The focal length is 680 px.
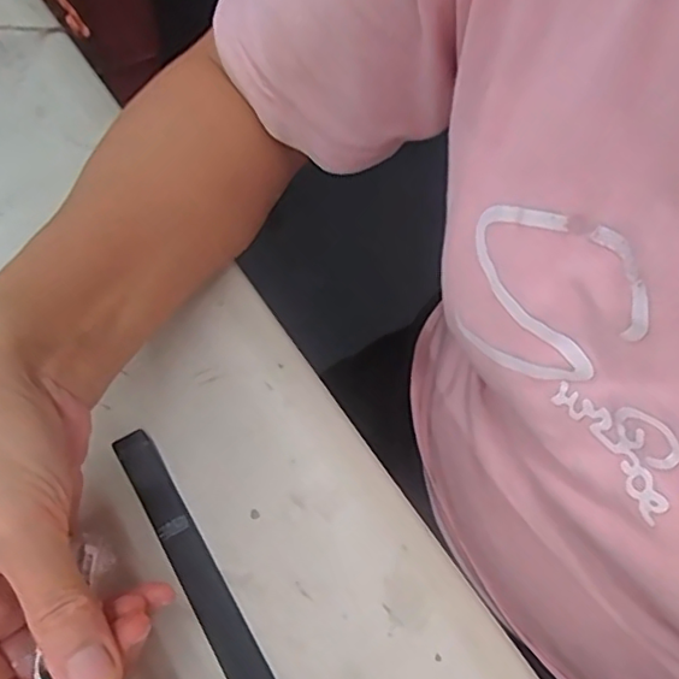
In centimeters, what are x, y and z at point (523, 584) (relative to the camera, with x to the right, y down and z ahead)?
(9.9, 13.3, 35.7)

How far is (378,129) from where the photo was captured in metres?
0.330

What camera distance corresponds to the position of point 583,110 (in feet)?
0.736

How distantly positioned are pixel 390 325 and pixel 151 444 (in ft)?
0.929

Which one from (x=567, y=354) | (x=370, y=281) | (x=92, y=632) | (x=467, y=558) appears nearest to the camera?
(x=92, y=632)

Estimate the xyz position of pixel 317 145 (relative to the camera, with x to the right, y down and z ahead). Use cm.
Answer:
(-1.1, -9.2, 34.0)

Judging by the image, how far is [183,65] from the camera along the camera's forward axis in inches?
14.12

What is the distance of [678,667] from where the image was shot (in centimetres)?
32.3

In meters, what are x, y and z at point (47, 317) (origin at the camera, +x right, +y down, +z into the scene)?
(-0.108, -0.007, 0.252)

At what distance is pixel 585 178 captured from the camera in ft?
0.746

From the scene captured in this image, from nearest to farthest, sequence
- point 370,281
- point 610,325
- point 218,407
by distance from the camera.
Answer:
1. point 610,325
2. point 218,407
3. point 370,281

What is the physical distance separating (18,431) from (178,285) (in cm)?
11.8

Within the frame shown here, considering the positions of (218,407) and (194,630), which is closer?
(194,630)

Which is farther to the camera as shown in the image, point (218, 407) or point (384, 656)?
point (218, 407)

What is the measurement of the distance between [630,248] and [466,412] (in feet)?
0.626

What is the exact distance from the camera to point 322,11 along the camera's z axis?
0.296 m

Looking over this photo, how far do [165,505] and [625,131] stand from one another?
0.217m

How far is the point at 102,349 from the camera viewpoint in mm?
277

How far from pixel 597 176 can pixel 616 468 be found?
4.23 inches

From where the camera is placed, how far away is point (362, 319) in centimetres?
53.1

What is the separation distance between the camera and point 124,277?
28.5cm

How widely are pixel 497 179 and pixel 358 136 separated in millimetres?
98

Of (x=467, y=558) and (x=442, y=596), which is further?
(x=467, y=558)
